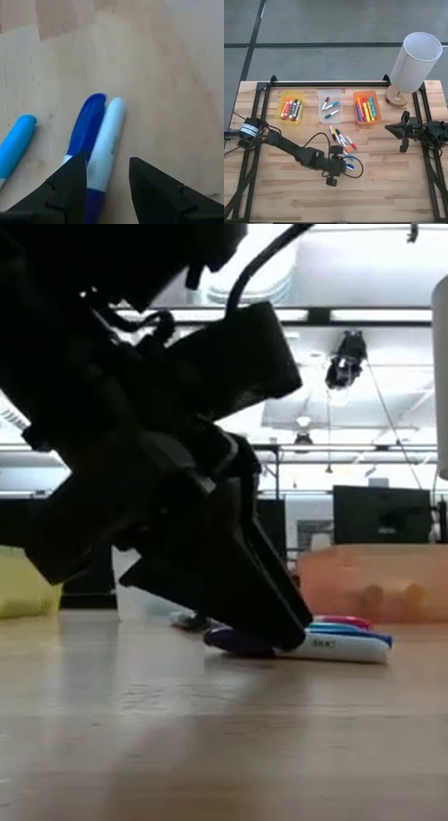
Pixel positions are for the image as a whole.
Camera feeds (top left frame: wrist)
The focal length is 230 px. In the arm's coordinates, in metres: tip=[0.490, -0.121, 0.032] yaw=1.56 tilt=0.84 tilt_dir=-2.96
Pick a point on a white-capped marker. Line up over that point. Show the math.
White-capped marker: pixel (107, 135)
Where the gripper would land: (108, 167)
Gap right in the picture ≈ 0.000 m
Gap up in the picture ≈ 0.017 m
Picture right, in the arm's axes = (cos(yaw), sin(yaw)) = (cos(1.56), sin(1.56)) = (0.011, 1.000)
Picture up, in the arm's axes = (-sin(yaw), cos(yaw)) = (-1.000, 0.011)
Move = gap right × picture right + gap up × picture up = 0.000 × (0.011, 1.000) + 0.017 × (-1.000, 0.011) = (-0.017, 0.000) m
New position = tip + move = (0.490, -0.121) + (-0.017, 0.000) = (0.473, -0.121) m
Length of the move = √((-0.017)² + 0.000²) = 0.017 m
Lined up already (within 0.02 m)? 0.017 < 0.02, so yes
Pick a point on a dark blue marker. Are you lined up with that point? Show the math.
Dark blue marker: pixel (87, 121)
Where the gripper would land: (108, 167)
Gap right in the picture ≈ -0.010 m
Gap up in the picture ≈ 0.026 m
Picture right, in the arm's axes = (cos(yaw), sin(yaw)) = (cos(1.56), sin(1.56)) = (0.011, 1.000)
Picture up, in the arm's axes = (-sin(yaw), cos(yaw)) = (-1.000, 0.011)
Move = gap right × picture right + gap up × picture up = -0.010 × (0.011, 1.000) + 0.026 × (-1.000, 0.011) = (-0.026, -0.010) m
New position = tip + move = (0.490, -0.121) + (-0.026, -0.010) = (0.464, -0.131) m
Length of the move = √((-0.026)² + (-0.010)²) = 0.028 m
Lined up (within 0.02 m)? 0.028 ≥ 0.02, so no
